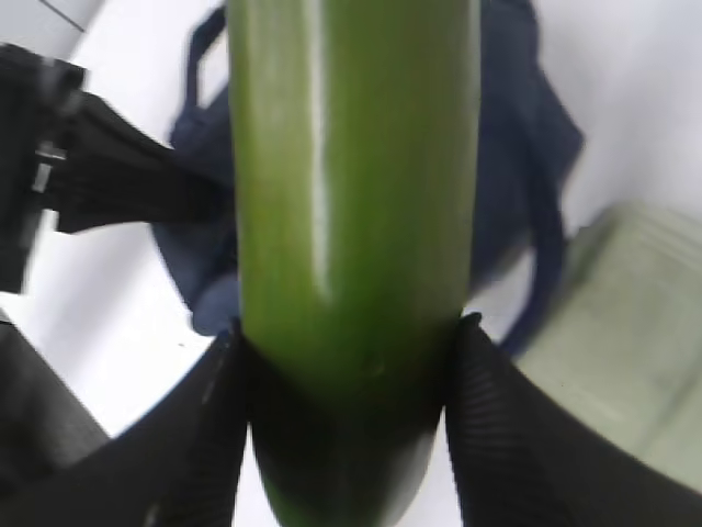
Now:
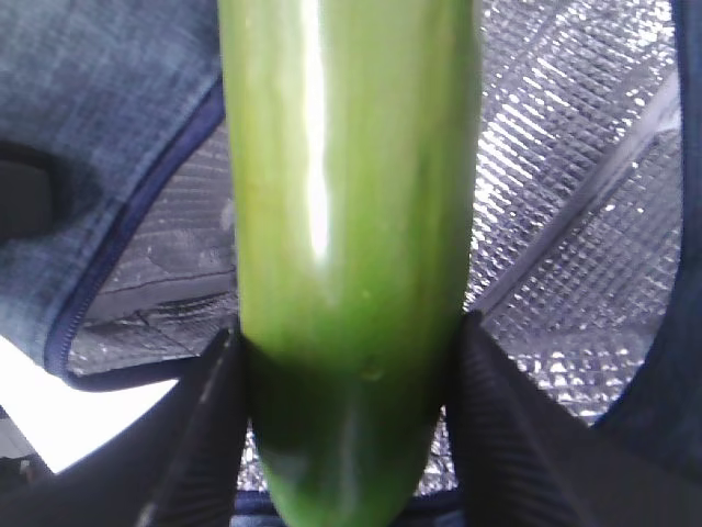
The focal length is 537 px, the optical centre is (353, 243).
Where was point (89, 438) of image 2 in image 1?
[96, 390]
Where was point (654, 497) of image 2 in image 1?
on the gripper
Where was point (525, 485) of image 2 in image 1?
on the gripper
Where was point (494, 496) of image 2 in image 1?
on the gripper
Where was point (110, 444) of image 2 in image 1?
on the gripper
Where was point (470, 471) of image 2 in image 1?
on the gripper
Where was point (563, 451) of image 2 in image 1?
on the gripper
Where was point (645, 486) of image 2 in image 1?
on the gripper
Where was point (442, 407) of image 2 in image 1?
on the gripper
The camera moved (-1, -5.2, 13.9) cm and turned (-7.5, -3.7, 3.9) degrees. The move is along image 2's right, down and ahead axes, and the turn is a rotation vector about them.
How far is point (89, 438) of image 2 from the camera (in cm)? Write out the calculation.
In image 1: (96, 390)
Lens distortion: small
Without the rotation = (96, 390) rotated by (7.5, 3.7, -3.9) degrees = (151, 329)
Shift in y = 329 - 438 = -109 px
Pixels from centre = 329 - 243 = 86 px
Depth = (focal length * move down - pixels from centre * move ahead) / shift = (537 * (-5.2) - 86 * 13.9) / (-109) = (-2792.4 - 1195.4) / (-109) = -3987.8 / (-109) = 36.6 cm
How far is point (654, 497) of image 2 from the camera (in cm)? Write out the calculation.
In image 1: it moves with the camera, so can't triangulate
Depth by eye: about 6.1 cm
